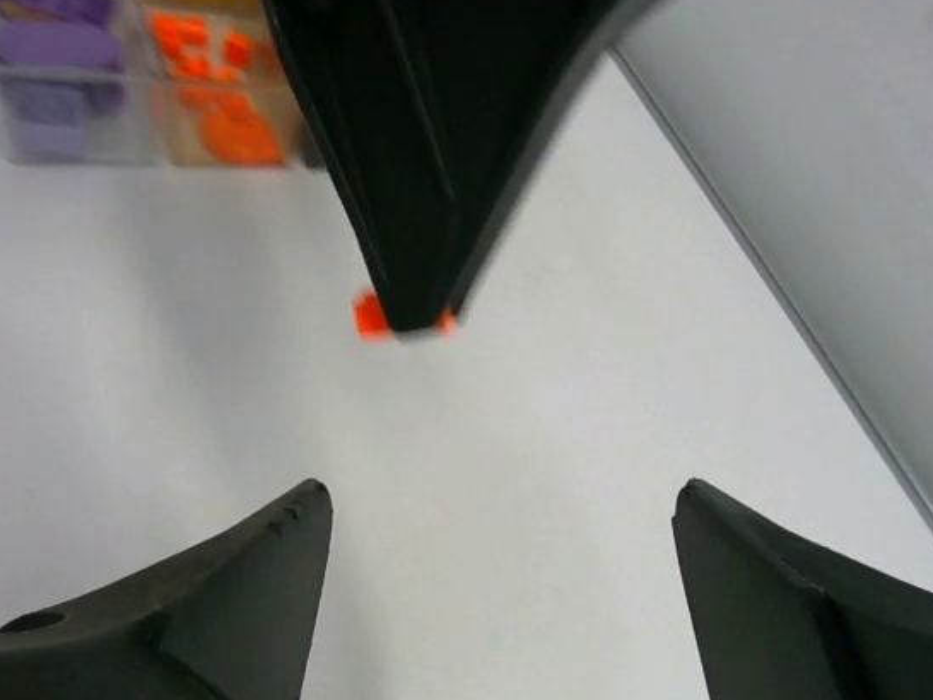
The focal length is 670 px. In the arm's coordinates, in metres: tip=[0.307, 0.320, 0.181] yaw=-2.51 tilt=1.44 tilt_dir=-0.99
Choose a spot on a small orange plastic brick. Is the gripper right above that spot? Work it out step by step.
Small orange plastic brick: at (236, 46)
Where the gripper would land: (340, 672)
Offset right in the image: about -0.128 m
Offset up in the image: about 0.390 m
Image right, in the arm's axes = (cos(yaw), sin(yaw)) = (cos(-2.51), sin(-2.51)) = (-0.807, -0.590)
Image up, in the arm's axes = (-sin(yaw), cos(yaw)) = (0.590, -0.807)
Move = offset right * image right + offset up * image up = -0.128 * (-0.807, -0.590) + 0.390 * (0.590, -0.807) = (0.333, -0.239) m
Goal = tip + move = (0.307, 0.320) + (0.333, -0.239) = (0.640, 0.081) m
Distance to move = sqrt(0.333^2 + (-0.239)^2) = 0.410 m
Lined up (within 0.02 m)? 0.410 >= 0.02, so no
